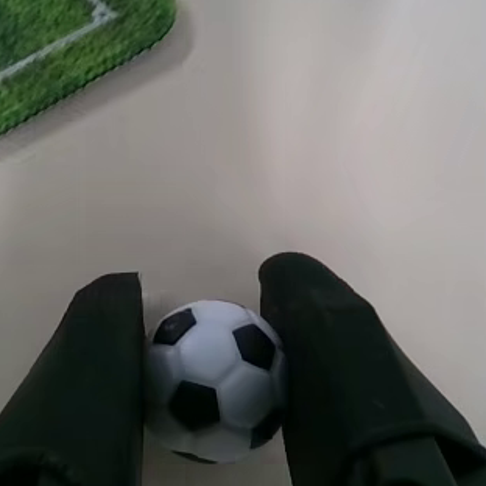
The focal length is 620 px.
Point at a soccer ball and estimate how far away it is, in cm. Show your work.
Pixel: (217, 379)
Opposite edges: (214, 461), (218, 301)
Span in pixels = √((218 - 214)² + (461 - 301)²) = 160 px
Physical span ≈ 2.1 cm
Distance from the camera = focal length · physical span / span in pixels = 620 · 2.1 / 160 = 8.1 cm
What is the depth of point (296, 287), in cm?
8.3
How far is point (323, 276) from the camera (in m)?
0.085
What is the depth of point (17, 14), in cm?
12.6
